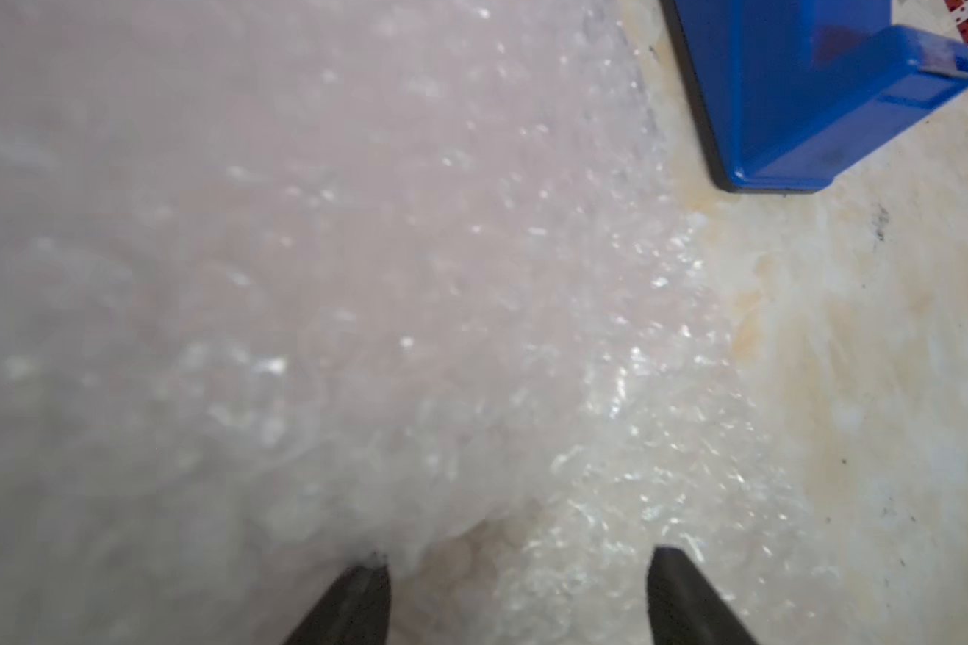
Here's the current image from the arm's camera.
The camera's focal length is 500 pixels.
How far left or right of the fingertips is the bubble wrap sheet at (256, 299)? Left: 5.6 centimeters
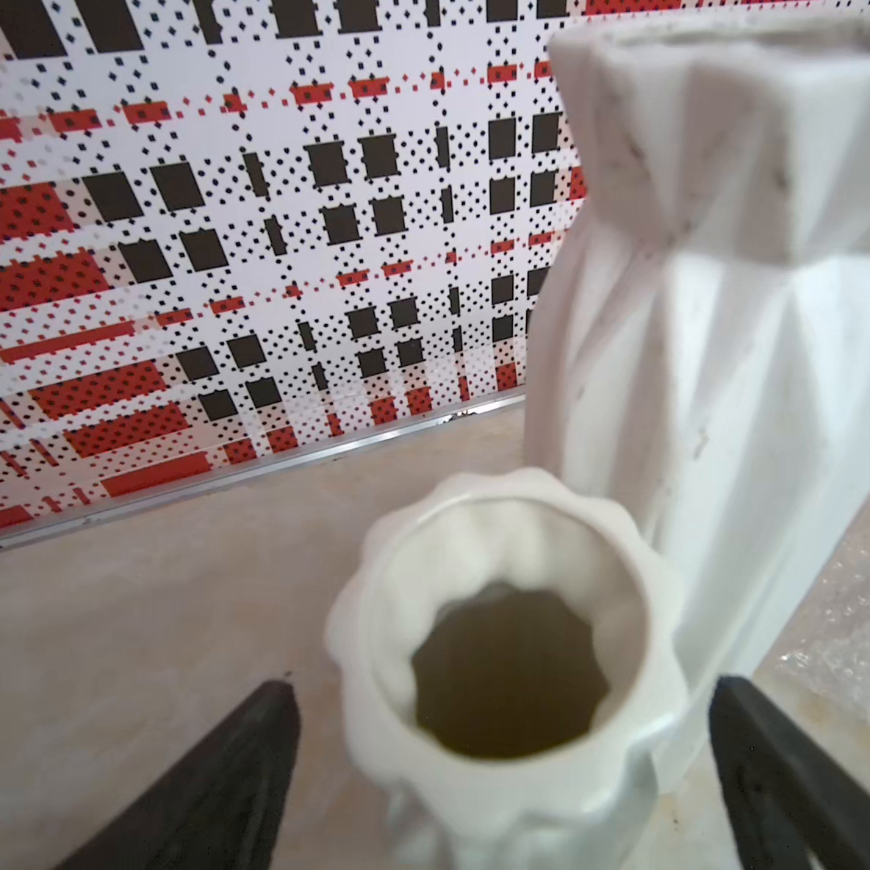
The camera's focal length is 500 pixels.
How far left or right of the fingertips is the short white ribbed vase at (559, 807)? Right: 0.7 centimeters
